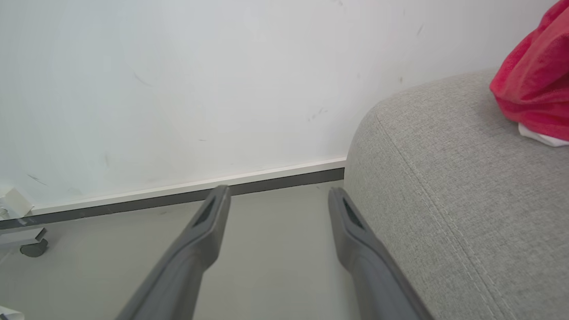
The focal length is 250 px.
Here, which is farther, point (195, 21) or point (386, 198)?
point (195, 21)

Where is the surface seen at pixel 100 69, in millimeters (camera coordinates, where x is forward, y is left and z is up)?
(538, 396, 195)

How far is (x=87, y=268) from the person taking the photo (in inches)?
24.55

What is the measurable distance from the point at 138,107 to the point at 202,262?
618 mm

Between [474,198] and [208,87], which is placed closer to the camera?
[474,198]

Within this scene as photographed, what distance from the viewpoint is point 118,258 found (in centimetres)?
63.4

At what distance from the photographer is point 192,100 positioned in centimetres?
57.9

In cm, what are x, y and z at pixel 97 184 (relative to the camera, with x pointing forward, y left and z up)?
(72.4, 55.4, -7.3)

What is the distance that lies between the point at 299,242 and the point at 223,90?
1.258 feet

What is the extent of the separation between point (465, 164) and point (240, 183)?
57.4cm

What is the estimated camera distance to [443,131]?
0.230 m

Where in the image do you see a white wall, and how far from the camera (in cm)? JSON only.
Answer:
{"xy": [160, 76], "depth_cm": 54.9}

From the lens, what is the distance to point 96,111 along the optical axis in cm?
59.5

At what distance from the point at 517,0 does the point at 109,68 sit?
818 millimetres

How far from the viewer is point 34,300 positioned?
566 mm

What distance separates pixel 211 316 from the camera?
0.466 metres

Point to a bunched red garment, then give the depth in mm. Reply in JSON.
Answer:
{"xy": [554, 91], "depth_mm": 162}

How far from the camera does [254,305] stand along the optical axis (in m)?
0.470

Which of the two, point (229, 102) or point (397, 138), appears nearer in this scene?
point (397, 138)
